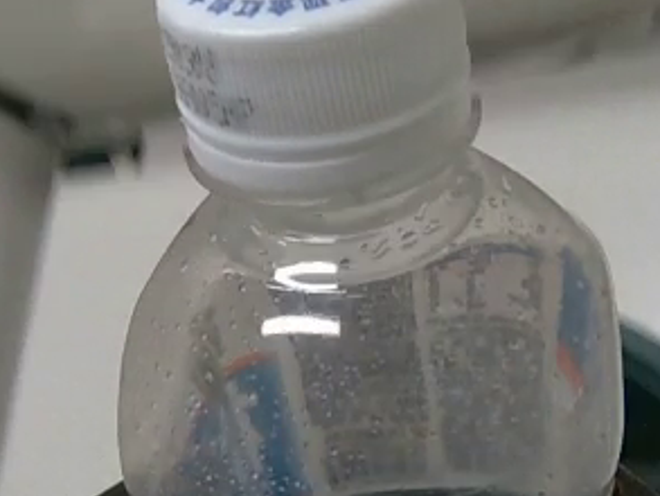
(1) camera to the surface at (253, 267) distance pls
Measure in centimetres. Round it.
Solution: 10
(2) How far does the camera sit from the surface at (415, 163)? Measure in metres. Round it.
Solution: 0.09
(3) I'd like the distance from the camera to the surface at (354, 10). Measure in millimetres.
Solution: 88
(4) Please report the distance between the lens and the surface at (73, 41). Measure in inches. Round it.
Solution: 31
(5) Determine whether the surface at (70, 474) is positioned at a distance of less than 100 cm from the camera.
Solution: yes
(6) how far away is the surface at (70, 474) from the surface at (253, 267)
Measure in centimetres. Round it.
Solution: 73
